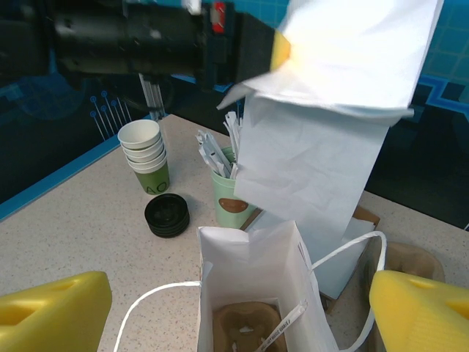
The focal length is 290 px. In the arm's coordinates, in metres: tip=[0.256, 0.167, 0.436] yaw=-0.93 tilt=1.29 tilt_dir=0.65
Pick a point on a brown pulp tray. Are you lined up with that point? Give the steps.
Brown pulp tray: at (245, 323)
Where the gripper would land, going straight down: below the picture
Offset right in the picture ≈ 0.000 m
Offset up in the picture ≈ 0.144 m
Picture right, in the arm's axes = (cos(yaw), sin(yaw)) = (cos(-0.93), sin(-0.93)) = (0.598, -0.802)
Picture up, in the arm's axes = (-sin(yaw), cos(yaw)) = (0.802, 0.598)
Move = offset right * picture right + offset up * picture up = 0.000 * (0.598, -0.802) + 0.144 * (0.802, 0.598) = (0.115, 0.086) m
Goal = tip + move = (0.256, 0.167) + (0.115, 0.086) = (0.371, 0.253) m
Length of the move = sqrt(0.115^2 + 0.086^2) = 0.144 m
Lined up (within 0.02 m)? 0.144 >= 0.02, so no
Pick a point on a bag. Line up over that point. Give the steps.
Bag: at (250, 264)
Where the gripper would land, going straight down: below the picture
Offset right in the picture ≈ 0.009 m
Offset up in the picture ≈ 0.147 m
Picture right, in the arm's axes = (cos(yaw), sin(yaw)) = (cos(-0.93), sin(-0.93)) = (0.598, -0.802)
Picture up, in the arm's axes = (-sin(yaw), cos(yaw)) = (0.802, 0.598)
Move = offset right * picture right + offset up * picture up = 0.009 * (0.598, -0.802) + 0.147 * (0.802, 0.598) = (0.123, 0.081) m
Goal = tip + move = (0.256, 0.167) + (0.123, 0.081) = (0.379, 0.248) m
Length of the move = sqrt(0.123^2 + 0.081^2) = 0.147 m
Lined up already (within 0.02 m)? 0.147 >= 0.02, so no
